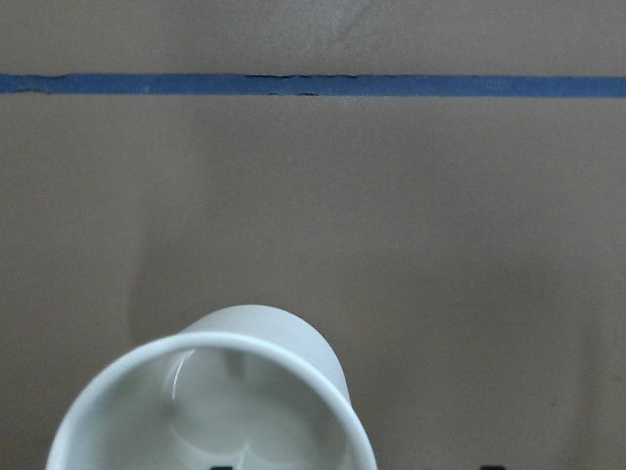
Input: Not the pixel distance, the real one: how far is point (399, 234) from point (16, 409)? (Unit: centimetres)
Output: 20.2 cm
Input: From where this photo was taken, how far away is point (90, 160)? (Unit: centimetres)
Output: 21.6 cm
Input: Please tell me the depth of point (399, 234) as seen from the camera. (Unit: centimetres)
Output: 21.5 cm
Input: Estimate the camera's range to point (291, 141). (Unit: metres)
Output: 0.215 m
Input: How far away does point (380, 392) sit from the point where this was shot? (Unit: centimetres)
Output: 21.5 cm
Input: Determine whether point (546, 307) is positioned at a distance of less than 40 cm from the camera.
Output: yes
